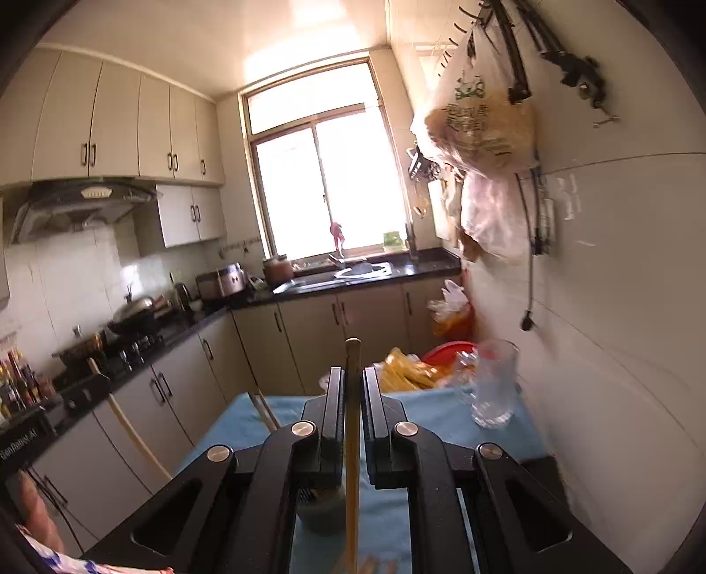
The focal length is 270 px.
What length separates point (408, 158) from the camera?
1718 millimetres

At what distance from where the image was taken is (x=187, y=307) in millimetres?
1712

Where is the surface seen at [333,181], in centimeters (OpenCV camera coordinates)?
(-11.4, -96.5, 195.6)

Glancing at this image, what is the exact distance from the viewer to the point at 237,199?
199.7cm

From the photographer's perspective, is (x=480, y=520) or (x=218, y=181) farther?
(x=218, y=181)

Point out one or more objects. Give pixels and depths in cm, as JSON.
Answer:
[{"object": "holder cup", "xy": [321, 512], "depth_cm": 26.6}, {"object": "blue-covered counter", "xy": [446, 420], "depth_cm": 48.2}]

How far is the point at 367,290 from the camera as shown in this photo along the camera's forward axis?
1498mm

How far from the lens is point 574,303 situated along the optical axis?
39.0 cm

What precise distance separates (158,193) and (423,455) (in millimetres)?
1709

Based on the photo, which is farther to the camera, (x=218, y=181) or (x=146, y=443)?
(x=218, y=181)

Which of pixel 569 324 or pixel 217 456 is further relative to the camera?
pixel 569 324

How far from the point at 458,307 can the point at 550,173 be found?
87.8 centimetres

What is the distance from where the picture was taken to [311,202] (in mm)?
2036

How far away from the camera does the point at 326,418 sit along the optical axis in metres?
0.087

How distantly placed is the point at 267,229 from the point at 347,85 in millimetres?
1420

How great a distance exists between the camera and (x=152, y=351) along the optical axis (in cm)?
105.9

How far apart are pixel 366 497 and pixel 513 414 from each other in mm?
323

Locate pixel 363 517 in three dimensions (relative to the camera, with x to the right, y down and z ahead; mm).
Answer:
(22, 315, 312)
